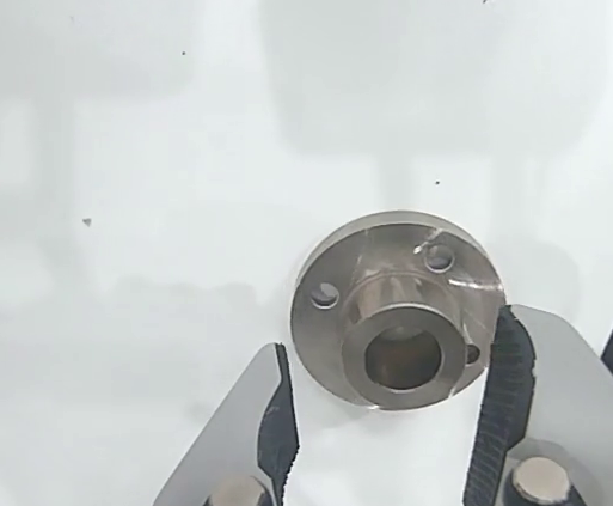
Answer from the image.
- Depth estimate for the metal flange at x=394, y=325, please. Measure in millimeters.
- Around 130 millimeters.
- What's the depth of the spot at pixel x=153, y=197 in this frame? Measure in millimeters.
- Around 148 millimeters.
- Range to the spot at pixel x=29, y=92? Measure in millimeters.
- Around 141 millimeters.
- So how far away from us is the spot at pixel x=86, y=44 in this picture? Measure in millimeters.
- Around 136 millimeters.
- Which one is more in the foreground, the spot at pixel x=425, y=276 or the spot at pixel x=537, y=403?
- The spot at pixel x=537, y=403.
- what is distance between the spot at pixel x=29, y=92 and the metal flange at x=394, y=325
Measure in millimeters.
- Around 95 millimeters.
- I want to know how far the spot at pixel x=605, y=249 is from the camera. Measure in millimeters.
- Around 141 millimeters.
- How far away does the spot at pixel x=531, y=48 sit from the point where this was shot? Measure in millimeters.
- Around 126 millimeters.
